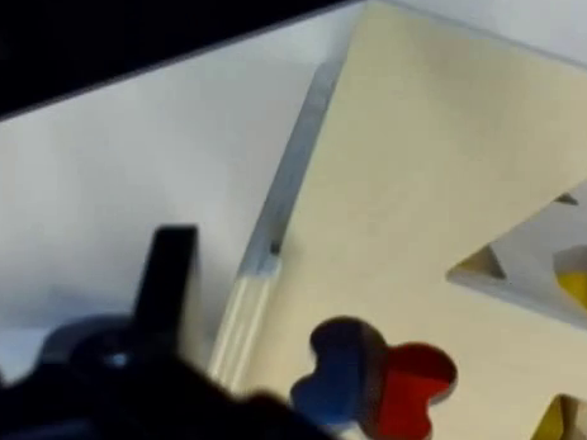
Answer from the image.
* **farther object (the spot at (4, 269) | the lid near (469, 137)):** The spot at (4, 269)
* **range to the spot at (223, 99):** 354 mm
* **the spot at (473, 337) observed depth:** 235 mm
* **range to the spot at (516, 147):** 208 mm
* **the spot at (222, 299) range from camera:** 402 mm
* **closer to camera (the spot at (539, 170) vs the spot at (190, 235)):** The spot at (190, 235)
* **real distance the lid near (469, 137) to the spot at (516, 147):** 11 mm
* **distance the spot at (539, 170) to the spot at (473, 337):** 49 mm
